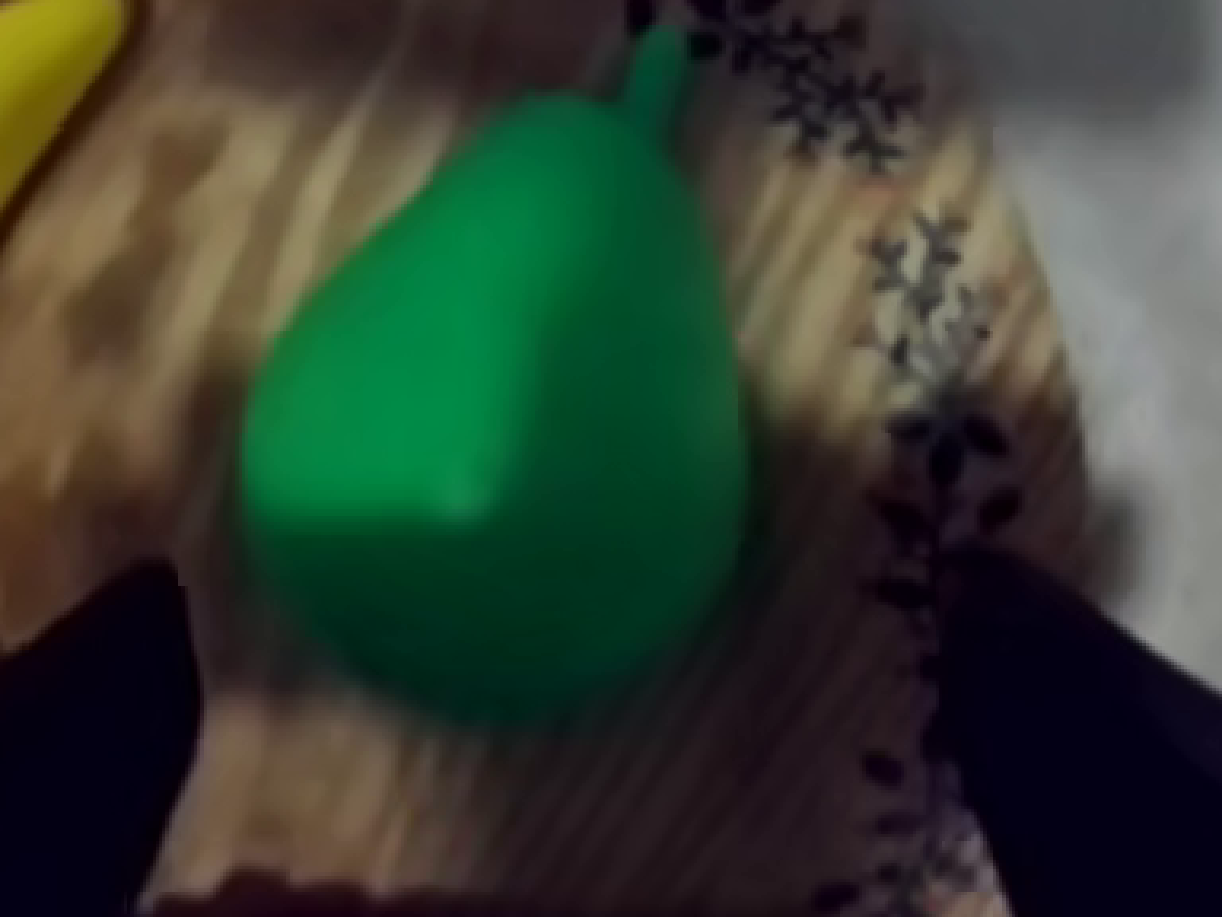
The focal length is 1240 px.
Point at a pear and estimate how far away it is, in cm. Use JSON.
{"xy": [491, 469], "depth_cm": 13.5}
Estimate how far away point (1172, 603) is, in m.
0.184
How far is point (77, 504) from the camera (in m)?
0.188
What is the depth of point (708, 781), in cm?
18.0
